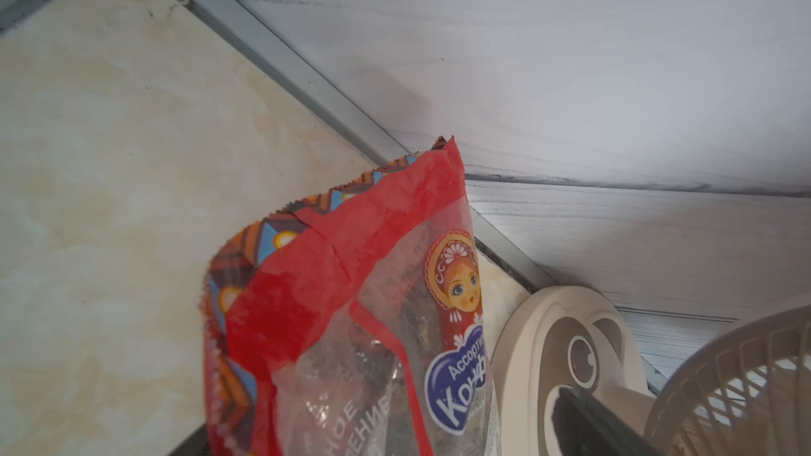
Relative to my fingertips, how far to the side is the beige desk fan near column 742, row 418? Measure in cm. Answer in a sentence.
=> The side-to-side move that centers the gripper on the beige desk fan near column 742, row 418 is 16.7cm to the right.
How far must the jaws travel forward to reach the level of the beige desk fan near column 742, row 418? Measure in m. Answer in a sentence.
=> Depth-wise, along the approach, the beige desk fan near column 742, row 418 lies in front of the fingers by 0.029m.
